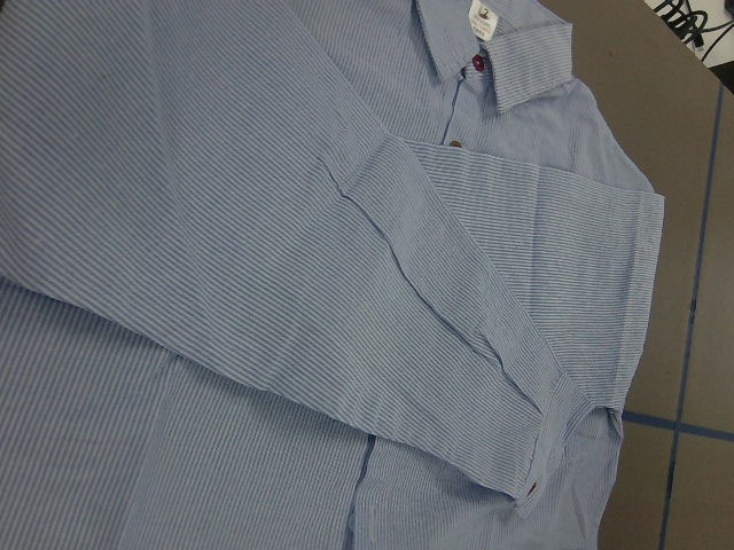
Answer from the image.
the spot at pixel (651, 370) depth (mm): 541
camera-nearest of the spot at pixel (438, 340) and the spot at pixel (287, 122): spot at pixel (287, 122)
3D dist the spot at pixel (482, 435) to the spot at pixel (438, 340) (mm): 81
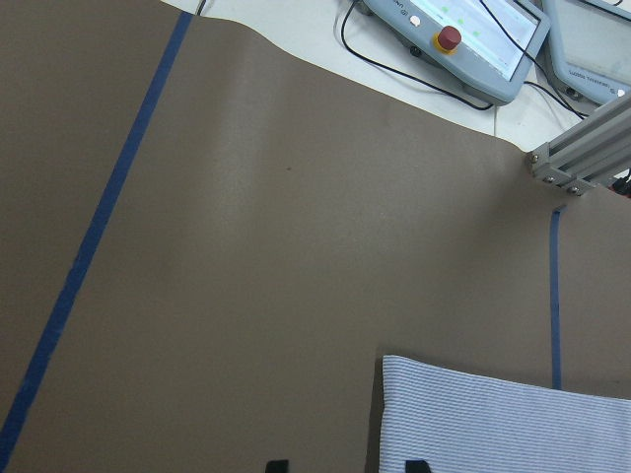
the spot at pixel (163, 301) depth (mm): 313
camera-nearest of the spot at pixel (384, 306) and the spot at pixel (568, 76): spot at pixel (384, 306)
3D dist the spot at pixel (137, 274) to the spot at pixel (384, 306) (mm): 188
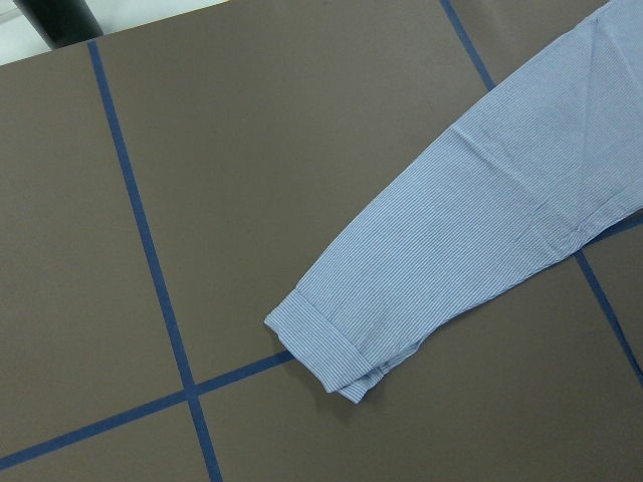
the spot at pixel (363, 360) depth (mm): 431
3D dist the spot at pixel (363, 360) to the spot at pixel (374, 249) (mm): 109
